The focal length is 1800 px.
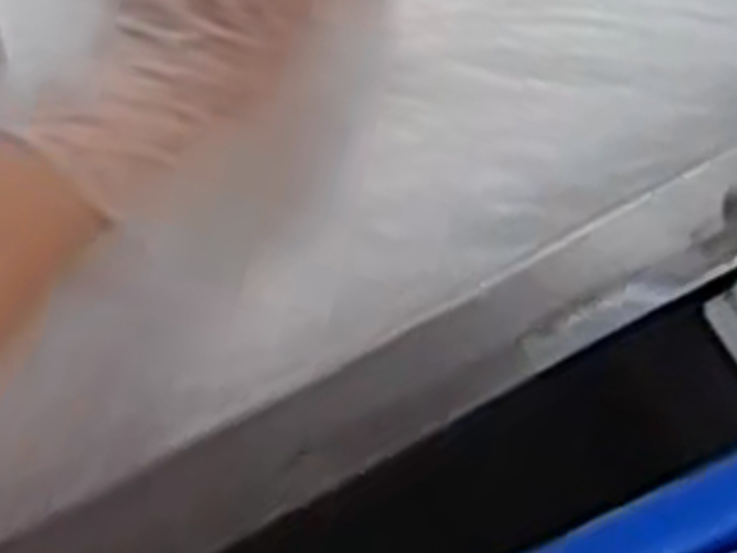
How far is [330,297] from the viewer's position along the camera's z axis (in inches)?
21.87

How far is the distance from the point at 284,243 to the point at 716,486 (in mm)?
159

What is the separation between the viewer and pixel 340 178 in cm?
57.9

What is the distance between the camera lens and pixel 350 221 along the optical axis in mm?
572

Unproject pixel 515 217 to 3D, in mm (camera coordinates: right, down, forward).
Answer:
(47, -19, 576)

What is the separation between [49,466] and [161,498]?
0.042 meters

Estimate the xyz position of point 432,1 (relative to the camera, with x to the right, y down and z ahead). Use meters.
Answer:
(0.022, -0.093, 0.605)

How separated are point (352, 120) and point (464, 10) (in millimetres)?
57

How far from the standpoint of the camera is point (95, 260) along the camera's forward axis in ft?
1.783

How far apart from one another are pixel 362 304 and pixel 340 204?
0.119 ft

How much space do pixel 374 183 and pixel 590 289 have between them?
92 mm

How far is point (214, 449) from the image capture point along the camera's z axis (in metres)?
0.504

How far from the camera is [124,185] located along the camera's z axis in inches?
20.10

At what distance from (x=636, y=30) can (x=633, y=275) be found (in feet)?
0.380

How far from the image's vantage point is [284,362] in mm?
545

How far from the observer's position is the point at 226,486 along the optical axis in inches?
19.85

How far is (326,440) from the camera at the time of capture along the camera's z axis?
1.666ft

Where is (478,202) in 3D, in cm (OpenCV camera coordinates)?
(3.5, -2.4, 58.0)
